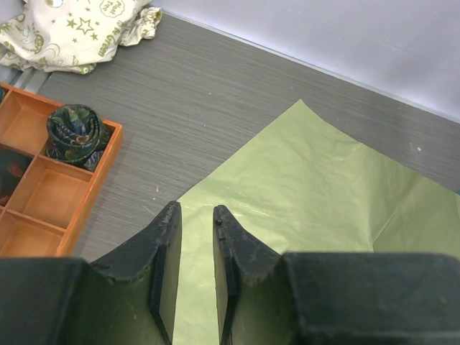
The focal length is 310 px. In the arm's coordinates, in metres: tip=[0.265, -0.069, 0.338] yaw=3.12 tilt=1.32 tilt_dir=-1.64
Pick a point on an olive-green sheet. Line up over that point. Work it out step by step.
Olive-green sheet: at (315, 192)
Where the gripper would land: (150, 283)
Offset right in the picture ~ 0.271 m
Offset up in the picture ~ 0.155 m
Picture right, in the arm's axes = (cos(yaw), sin(yaw)) = (cos(3.12), sin(3.12)) = (-1.000, 0.022)
Picture up, in the arm's axes = (-sin(yaw), cos(yaw)) = (-0.022, -1.000)
Move = offset right * picture right + offset up * picture up = 0.271 * (-1.000, 0.022) + 0.155 * (-0.022, -1.000) = (-0.274, -0.149) m
Target = tip + move = (0.265, -0.069) + (-0.274, -0.149) = (-0.009, -0.218) m
Length of the move = sqrt((-0.274)**2 + (-0.149)**2) = 0.312 m
Lined up before moving (within 0.02 m)? 0.312 >= 0.02, so no
